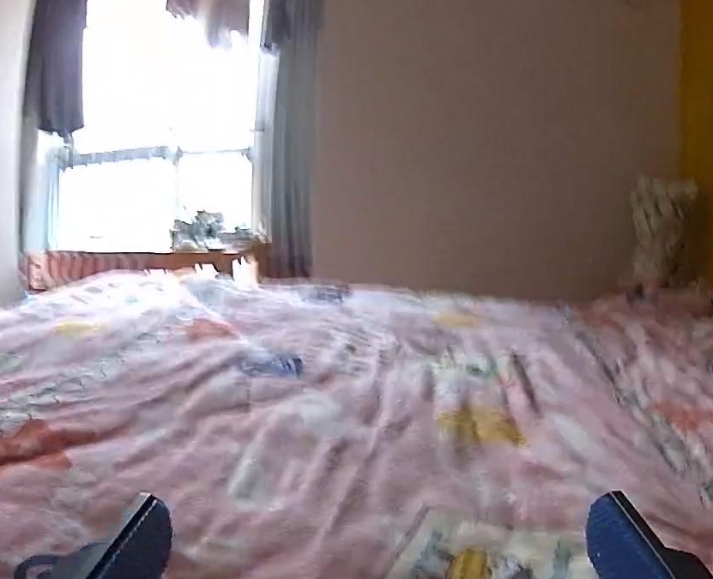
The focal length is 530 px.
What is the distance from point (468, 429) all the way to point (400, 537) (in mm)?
263

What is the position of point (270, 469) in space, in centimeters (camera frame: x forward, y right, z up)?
(54.9, -9.5, -19.5)

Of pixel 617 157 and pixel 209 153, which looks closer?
pixel 617 157

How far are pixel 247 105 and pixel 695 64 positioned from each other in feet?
7.306

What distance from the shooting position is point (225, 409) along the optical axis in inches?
27.75

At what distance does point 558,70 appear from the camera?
186.7 cm

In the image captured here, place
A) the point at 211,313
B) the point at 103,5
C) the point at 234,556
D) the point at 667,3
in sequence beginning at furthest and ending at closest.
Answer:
the point at 103,5 → the point at 667,3 → the point at 211,313 → the point at 234,556

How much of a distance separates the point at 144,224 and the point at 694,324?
2830mm

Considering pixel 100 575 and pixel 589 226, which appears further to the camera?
pixel 589 226

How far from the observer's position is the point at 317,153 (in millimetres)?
2091

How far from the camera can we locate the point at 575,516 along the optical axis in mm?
458

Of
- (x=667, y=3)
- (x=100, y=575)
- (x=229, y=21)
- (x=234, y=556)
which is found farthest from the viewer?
(x=229, y=21)

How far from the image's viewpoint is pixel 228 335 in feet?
3.398

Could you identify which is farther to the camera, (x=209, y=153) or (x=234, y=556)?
(x=209, y=153)

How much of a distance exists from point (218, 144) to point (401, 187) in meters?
1.307

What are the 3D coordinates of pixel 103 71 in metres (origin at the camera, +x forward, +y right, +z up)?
(2.817, -1.563, 1.389)

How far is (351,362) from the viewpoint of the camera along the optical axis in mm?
919

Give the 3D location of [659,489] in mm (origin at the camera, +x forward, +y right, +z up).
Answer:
(490, 341, -217)

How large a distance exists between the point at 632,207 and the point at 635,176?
7.01 inches

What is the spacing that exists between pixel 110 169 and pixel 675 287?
3.053 m

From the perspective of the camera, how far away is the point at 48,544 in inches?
14.67

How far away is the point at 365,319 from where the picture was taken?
3.994ft

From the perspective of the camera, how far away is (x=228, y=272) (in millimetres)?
2241
